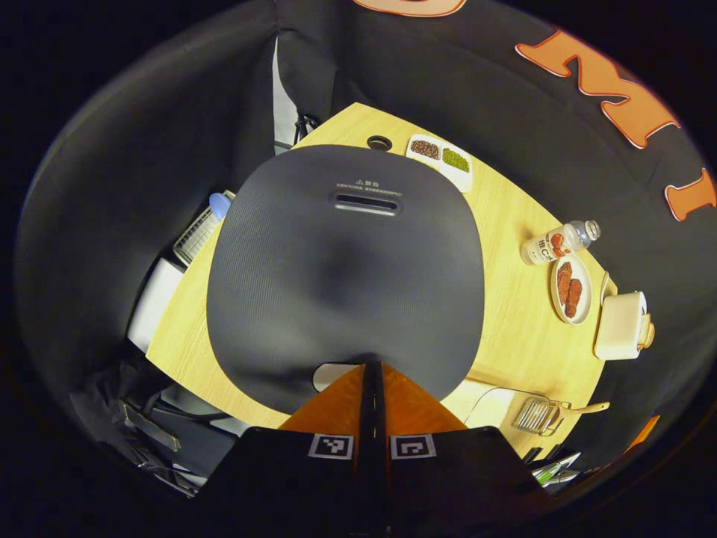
Find the distance between the point at column 433, row 276 and the camera.
A. 347 mm
B. 164 mm
Answer:
B
Of the two, the point at column 331, row 164 and the point at column 473, row 187, which is closest to the camera?
A. the point at column 331, row 164
B. the point at column 473, row 187
Answer:
A
Camera-to-point at column 292, row 332 range?
A. 76 mm
B. 140 mm
C. 41 mm
Answer:
B
What depth would a depth sensor at the camera report for the point at column 542, row 187?
A. 741 mm
B. 1145 mm
C. 479 mm
Answer:
C
Tell me the distance between the camera and the point at column 499, row 173.
A. 497 mm
B. 794 mm
C. 311 mm
D. 195 mm
Answer:
A
How far is the point at column 258, row 177 from me, looking through this camera?
A. 90 mm
B. 494 mm
C. 158 mm
D. 280 mm
Answer:
C
What distance separates the point at column 433, row 276 from the point at column 258, row 177?
A. 156 mm
B. 72 mm
C. 33 mm
D. 15 mm
Answer:
A
